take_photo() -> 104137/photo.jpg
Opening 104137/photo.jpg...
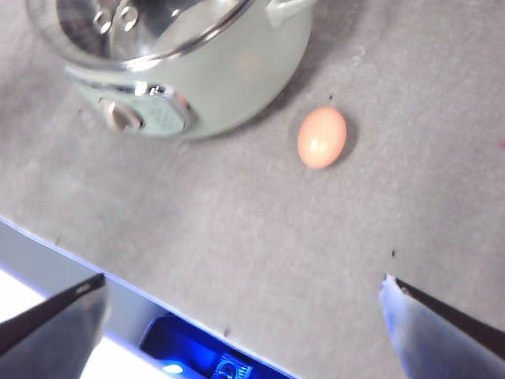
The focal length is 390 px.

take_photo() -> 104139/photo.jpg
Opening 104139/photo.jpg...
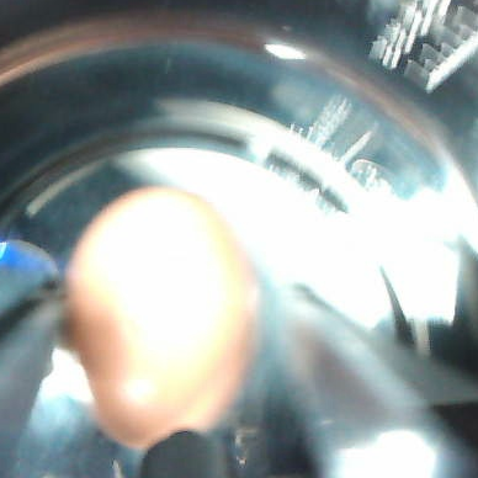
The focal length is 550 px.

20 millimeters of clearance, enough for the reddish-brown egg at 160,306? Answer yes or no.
no
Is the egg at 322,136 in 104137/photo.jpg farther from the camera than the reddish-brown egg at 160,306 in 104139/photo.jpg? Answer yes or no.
yes
